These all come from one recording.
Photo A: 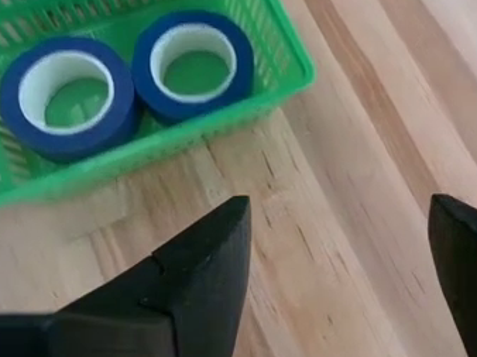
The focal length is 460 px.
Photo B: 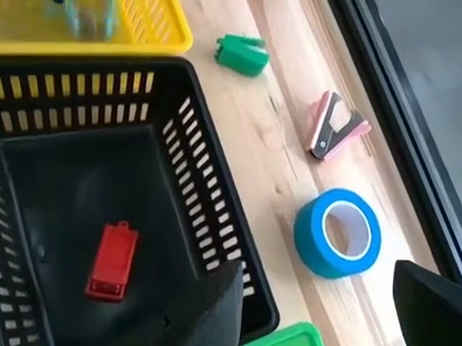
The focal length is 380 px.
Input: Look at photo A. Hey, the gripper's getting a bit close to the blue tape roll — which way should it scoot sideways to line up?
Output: left
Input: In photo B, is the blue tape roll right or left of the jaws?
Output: right
